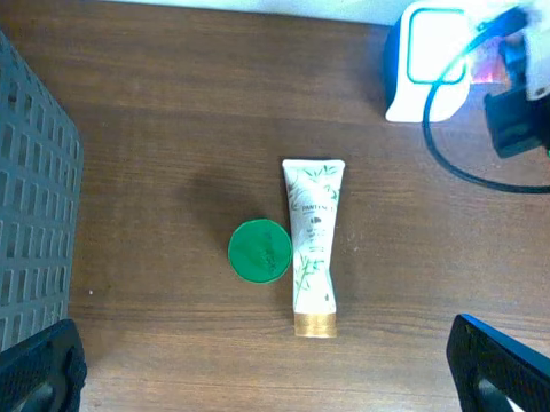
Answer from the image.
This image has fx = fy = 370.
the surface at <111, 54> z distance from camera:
19.3 inches.
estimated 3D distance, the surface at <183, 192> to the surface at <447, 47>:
14.2 inches.
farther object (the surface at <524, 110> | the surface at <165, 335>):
The surface at <165, 335>.
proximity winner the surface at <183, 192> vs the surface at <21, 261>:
The surface at <21, 261>.
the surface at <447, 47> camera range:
17.2 inches.
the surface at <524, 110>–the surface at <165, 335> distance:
16.6 inches.
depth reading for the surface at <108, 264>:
17.6 inches.
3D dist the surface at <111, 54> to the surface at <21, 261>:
12.4 inches.
